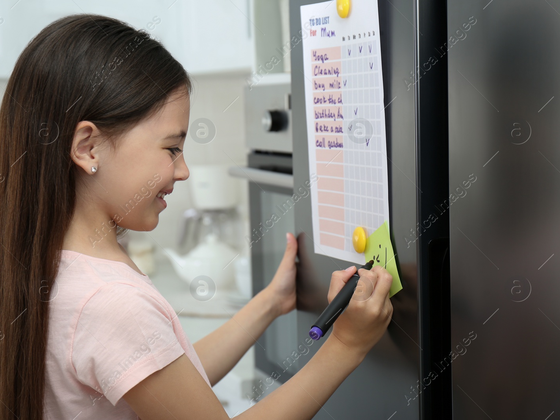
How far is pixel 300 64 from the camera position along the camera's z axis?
0.76 metres

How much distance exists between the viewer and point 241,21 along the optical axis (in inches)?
59.3

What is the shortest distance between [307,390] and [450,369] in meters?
0.17

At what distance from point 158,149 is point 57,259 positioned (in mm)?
169

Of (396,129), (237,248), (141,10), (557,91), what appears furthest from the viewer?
(237,248)

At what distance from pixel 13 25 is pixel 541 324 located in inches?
57.8

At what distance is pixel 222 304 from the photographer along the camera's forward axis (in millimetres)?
1628

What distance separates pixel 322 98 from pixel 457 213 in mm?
254

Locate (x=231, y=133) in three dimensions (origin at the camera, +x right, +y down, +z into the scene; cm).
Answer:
(-18, -28, 197)

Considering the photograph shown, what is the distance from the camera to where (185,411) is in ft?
1.87

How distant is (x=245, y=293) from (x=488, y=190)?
3.61 ft

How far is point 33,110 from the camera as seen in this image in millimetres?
615

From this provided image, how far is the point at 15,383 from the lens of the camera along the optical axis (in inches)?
24.3

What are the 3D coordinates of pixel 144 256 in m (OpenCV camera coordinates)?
(-0.49, 0.17, 1.93)

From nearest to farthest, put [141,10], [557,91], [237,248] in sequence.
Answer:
[557,91], [141,10], [237,248]

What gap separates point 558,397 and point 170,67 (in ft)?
1.78

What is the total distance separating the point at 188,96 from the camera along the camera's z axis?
0.65 m

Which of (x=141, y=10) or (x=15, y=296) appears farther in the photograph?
(x=141, y=10)

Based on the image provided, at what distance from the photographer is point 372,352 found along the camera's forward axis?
2.27ft

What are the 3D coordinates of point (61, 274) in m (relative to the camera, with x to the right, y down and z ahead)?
(-0.25, 0.07, 0.61)

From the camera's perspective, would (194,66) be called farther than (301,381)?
Yes

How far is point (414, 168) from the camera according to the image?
585 mm

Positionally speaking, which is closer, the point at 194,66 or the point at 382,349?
the point at 382,349
